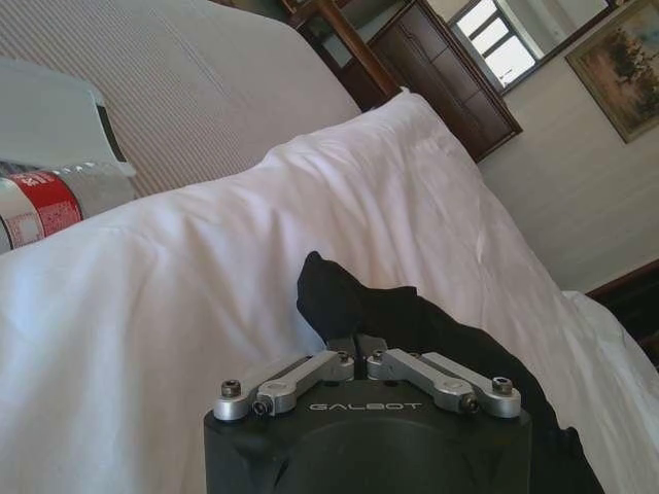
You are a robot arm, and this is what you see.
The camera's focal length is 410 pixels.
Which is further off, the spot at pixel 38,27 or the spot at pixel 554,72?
spot at pixel 554,72

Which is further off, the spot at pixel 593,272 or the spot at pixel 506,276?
spot at pixel 593,272

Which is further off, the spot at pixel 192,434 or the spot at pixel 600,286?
spot at pixel 600,286

